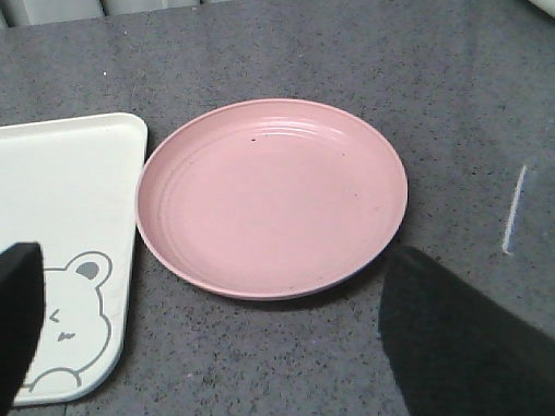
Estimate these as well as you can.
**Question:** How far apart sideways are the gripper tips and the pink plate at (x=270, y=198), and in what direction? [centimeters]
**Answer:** 4.3 cm to the right

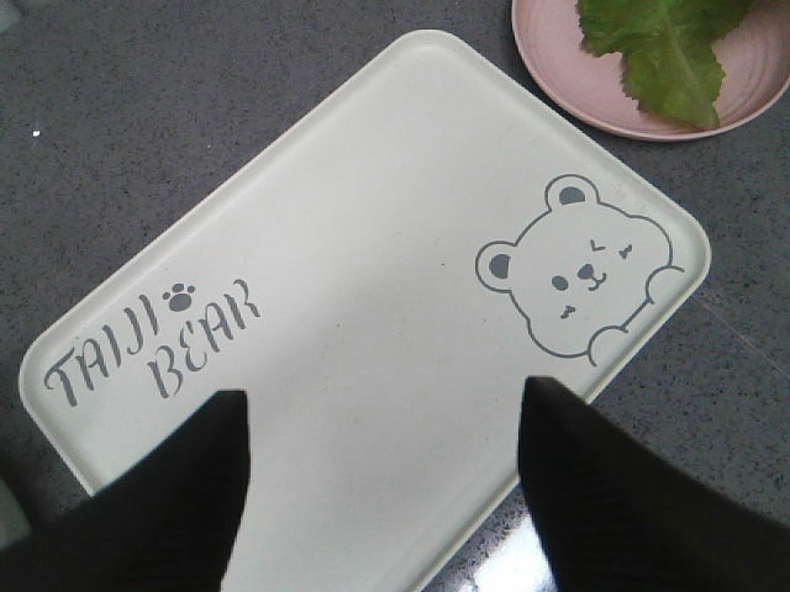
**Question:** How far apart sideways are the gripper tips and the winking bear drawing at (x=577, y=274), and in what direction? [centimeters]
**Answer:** 12.9 cm to the right

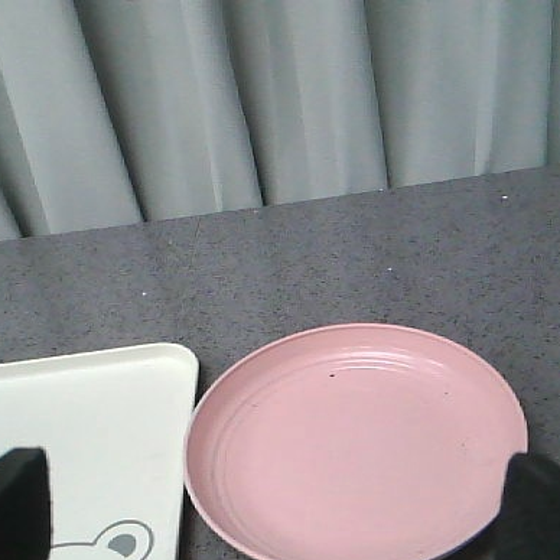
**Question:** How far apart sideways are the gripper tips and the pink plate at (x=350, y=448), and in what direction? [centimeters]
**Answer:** 4.5 cm to the right

